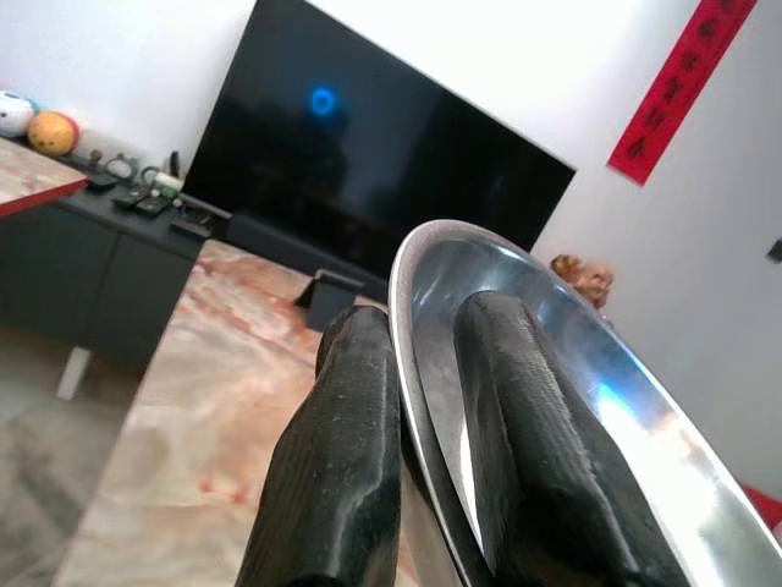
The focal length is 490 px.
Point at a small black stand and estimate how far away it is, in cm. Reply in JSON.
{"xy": [330, 294], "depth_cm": 69.8}
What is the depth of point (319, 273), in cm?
69.5
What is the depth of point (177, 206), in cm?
140.0
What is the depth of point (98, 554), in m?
0.27
